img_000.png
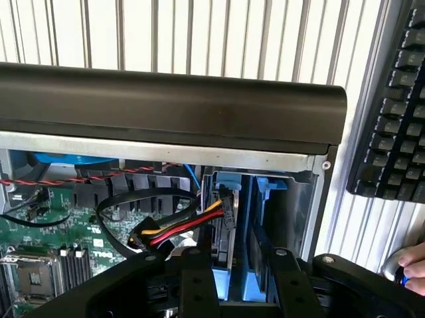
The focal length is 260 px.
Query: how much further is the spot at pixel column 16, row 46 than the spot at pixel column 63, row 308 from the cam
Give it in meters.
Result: 0.23
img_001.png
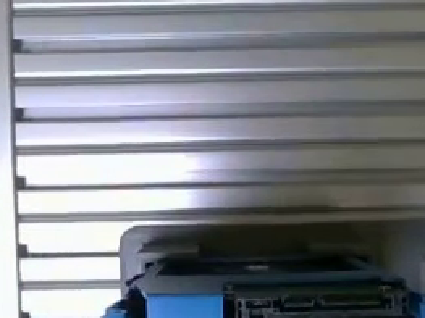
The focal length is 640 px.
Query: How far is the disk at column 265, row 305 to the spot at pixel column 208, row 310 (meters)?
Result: 0.02
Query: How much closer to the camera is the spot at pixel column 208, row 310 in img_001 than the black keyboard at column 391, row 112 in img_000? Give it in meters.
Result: 0.05
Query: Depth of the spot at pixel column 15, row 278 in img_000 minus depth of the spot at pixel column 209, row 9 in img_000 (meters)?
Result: 0.09
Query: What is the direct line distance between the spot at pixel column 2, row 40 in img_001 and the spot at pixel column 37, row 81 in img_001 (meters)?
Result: 0.03
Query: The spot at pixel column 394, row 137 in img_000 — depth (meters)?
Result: 0.27
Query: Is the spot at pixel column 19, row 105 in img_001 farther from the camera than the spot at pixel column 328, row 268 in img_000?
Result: Yes
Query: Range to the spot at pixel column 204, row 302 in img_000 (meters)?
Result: 0.07
